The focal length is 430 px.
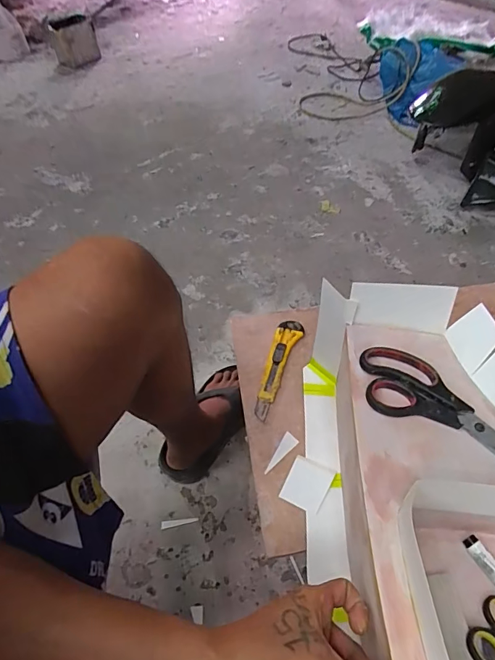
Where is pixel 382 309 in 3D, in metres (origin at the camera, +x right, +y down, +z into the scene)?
(0.149, -0.020, 0.461)

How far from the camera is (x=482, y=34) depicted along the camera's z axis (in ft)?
6.736

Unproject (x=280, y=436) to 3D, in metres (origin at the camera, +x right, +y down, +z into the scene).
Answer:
(0.045, 0.140, 0.542)

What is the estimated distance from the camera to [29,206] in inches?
52.72

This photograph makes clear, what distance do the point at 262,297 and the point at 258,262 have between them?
0.106 metres

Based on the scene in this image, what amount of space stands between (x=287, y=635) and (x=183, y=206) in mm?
1175

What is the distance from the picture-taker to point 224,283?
3.554 feet

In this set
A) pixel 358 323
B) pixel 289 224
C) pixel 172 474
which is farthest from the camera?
pixel 289 224

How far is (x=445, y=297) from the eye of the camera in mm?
442

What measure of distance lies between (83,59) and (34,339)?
2131 mm

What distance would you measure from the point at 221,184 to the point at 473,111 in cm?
70.7

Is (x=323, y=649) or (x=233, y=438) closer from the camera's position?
(x=323, y=649)

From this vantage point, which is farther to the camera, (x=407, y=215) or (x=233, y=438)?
(x=407, y=215)

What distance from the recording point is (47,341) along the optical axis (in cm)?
32.0

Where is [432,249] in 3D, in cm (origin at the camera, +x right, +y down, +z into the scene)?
(49.7, -20.8, 113.4)

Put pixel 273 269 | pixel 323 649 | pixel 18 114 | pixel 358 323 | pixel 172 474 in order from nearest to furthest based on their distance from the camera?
pixel 323 649, pixel 358 323, pixel 172 474, pixel 273 269, pixel 18 114

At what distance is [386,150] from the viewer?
1.413 metres

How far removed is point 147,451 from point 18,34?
199.6 cm

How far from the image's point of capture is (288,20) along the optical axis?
229.1 cm

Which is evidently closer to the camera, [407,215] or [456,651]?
[456,651]

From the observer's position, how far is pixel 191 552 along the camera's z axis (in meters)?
0.677

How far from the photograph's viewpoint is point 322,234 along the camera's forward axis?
1.187 meters

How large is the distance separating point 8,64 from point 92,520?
223.2 centimetres
